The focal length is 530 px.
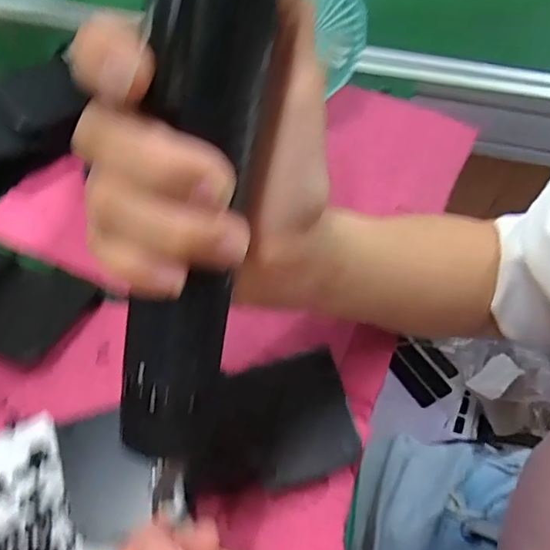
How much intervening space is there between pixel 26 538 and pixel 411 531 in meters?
0.328

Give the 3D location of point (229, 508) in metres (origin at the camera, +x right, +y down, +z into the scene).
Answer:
(-0.028, 0.127, 0.291)

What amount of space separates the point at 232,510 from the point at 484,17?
3.295ft

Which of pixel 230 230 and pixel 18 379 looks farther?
pixel 18 379

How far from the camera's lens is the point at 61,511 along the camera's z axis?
10.91 inches

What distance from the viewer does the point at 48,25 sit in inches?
23.18

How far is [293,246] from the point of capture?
0.198m

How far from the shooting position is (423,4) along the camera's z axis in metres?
0.977

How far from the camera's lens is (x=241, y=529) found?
289mm

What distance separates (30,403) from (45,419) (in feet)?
0.053

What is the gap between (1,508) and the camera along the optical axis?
278 millimetres

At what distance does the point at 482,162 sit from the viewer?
60.8cm

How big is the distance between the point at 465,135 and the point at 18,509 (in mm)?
466

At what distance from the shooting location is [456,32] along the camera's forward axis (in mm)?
1053

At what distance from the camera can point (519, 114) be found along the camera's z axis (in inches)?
21.88

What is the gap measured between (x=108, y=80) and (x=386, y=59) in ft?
1.593

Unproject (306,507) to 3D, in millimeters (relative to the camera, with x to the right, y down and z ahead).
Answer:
(14, 125, 293)

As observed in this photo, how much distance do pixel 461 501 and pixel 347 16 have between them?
1.293 feet

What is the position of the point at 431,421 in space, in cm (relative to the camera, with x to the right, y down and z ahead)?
(27.7, 26.8, 101.9)
